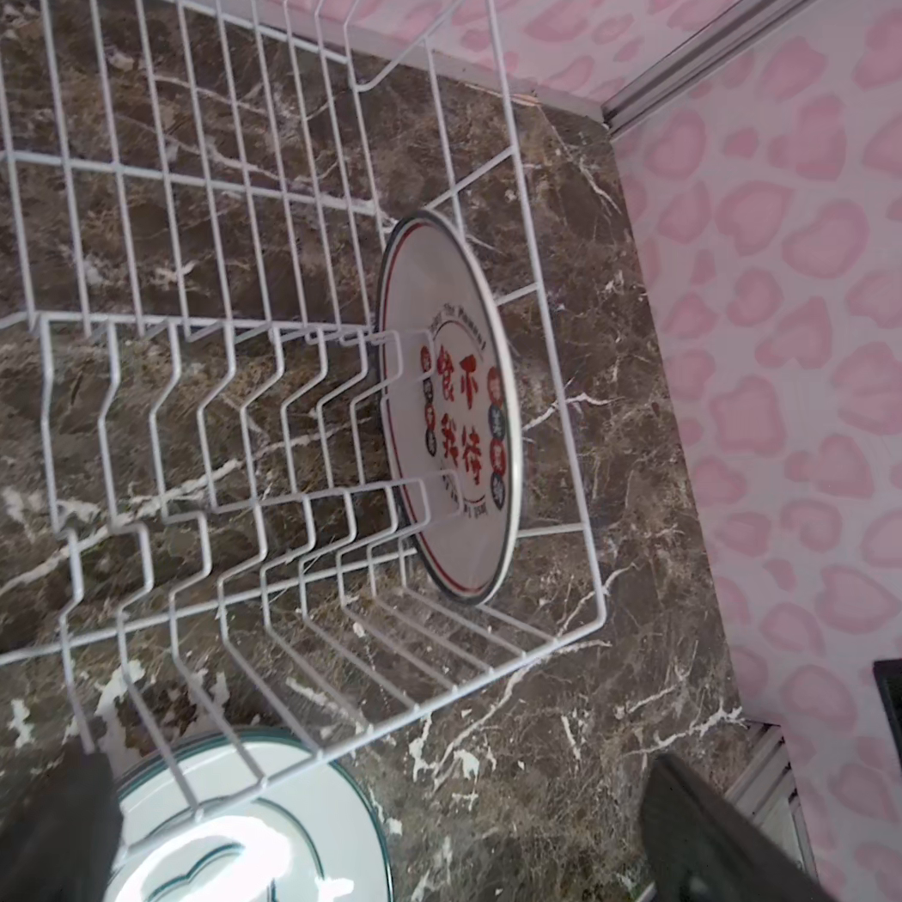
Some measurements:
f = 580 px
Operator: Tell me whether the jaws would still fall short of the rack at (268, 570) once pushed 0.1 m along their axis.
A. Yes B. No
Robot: A.
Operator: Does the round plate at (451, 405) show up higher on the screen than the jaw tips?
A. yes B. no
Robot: A.
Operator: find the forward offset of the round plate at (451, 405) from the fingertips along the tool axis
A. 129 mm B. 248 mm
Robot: B.
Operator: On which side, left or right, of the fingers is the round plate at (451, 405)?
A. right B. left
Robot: A.
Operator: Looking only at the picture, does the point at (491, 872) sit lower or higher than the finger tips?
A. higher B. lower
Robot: B.
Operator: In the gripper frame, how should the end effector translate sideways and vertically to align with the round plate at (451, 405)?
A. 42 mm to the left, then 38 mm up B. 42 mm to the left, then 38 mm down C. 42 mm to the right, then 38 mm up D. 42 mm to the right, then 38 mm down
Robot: D.
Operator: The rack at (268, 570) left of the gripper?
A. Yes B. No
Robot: A.
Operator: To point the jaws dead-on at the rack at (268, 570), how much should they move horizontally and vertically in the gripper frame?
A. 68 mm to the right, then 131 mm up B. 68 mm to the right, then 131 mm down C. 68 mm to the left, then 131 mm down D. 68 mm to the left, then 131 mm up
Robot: C.
